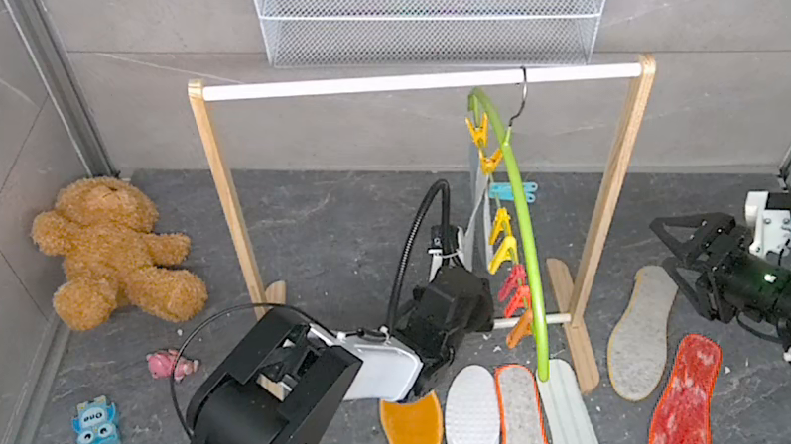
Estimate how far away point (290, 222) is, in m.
1.17
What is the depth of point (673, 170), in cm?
124.1
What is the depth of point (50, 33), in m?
1.05
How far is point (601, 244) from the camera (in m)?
0.88
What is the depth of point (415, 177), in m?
1.23
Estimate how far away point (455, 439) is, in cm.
92.3
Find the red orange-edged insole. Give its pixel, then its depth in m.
(682, 420), 0.946 m
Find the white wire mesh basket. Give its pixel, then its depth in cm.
(553, 11), 89.6 cm
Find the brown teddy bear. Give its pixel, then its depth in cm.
(106, 244), 102.1 cm
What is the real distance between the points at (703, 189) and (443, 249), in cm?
56.4
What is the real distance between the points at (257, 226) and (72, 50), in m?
0.38
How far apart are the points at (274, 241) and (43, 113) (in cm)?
39.2
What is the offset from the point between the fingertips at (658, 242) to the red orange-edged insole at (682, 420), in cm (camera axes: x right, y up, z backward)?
7.0, -23.5, -11.8
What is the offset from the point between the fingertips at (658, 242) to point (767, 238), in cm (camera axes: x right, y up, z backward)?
9.4, 0.5, 6.4
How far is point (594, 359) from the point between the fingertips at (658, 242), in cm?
23.6
